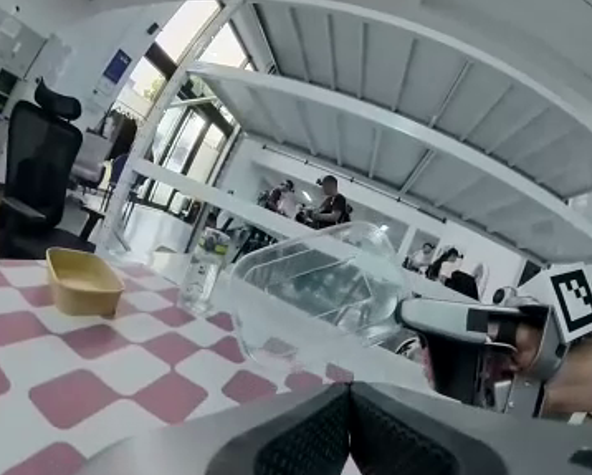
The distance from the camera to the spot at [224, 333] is 18 inches.
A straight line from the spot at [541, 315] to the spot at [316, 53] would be 53 inches long.
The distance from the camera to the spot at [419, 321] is 7 inches.
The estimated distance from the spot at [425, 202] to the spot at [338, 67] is 32 inches.
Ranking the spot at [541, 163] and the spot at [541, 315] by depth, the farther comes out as the spot at [541, 163].
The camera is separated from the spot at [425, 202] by 45 inches.
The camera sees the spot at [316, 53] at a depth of 43 inches.
